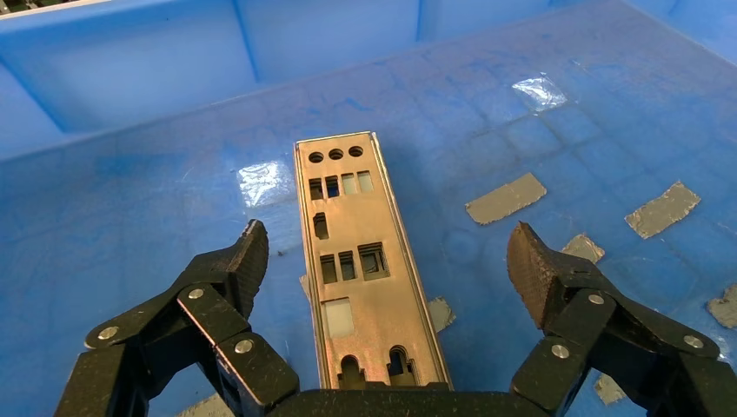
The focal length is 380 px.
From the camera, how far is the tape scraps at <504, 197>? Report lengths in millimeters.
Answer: approx. 209 mm
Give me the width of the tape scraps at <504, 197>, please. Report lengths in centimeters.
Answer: approx. 1.7 cm
